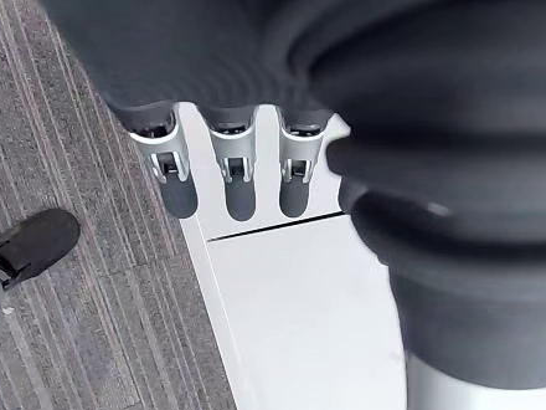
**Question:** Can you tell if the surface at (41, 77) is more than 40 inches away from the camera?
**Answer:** no

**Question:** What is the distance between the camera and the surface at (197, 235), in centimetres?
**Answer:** 59.1

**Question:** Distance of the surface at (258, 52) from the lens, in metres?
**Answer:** 0.072

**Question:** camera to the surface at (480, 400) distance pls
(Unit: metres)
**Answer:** 0.055

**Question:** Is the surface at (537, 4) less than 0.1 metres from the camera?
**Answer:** yes

